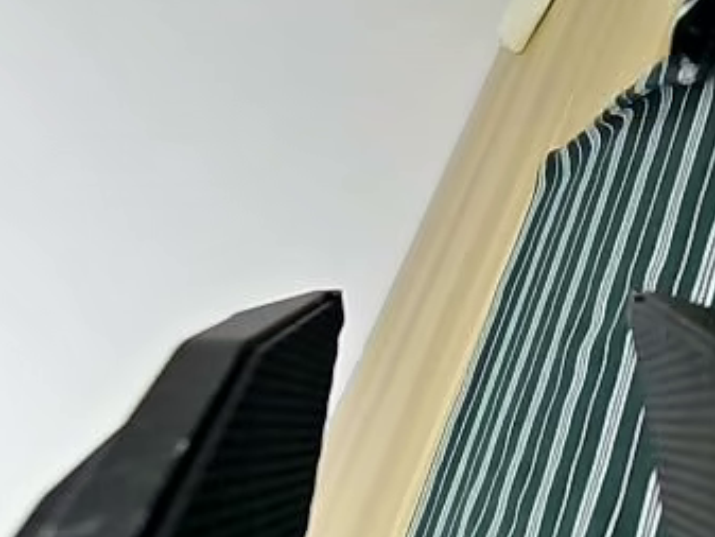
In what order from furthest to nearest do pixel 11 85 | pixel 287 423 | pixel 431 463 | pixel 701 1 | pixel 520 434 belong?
pixel 11 85, pixel 431 463, pixel 520 434, pixel 701 1, pixel 287 423

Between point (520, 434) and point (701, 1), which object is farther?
point (520, 434)

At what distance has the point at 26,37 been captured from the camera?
688 millimetres

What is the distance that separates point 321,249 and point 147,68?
25.7 centimetres

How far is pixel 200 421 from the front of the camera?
0.068 metres

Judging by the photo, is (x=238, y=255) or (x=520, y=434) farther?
(x=238, y=255)

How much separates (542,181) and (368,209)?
324 mm

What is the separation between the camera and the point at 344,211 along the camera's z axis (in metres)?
0.733

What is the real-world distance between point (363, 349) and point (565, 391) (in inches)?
17.89

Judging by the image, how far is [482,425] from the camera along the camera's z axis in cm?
36.3

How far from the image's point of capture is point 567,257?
349 millimetres

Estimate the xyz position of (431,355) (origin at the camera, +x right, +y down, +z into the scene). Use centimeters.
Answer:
(5.8, 6.8, 50.2)

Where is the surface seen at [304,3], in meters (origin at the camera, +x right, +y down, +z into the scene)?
(-0.060, -0.308, 0.748)

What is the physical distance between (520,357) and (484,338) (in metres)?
0.064

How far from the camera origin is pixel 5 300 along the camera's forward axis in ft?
2.155

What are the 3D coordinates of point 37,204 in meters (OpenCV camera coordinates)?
(-0.296, -0.062, 0.670)

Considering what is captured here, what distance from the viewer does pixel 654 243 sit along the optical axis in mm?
260

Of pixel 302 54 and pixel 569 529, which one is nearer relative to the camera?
pixel 569 529

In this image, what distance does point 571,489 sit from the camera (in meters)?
0.251

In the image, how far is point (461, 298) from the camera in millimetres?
500

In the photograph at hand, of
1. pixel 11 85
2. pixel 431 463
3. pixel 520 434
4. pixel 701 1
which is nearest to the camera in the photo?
pixel 701 1

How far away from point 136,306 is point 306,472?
0.626 metres

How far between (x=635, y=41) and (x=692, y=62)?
0.454 ft
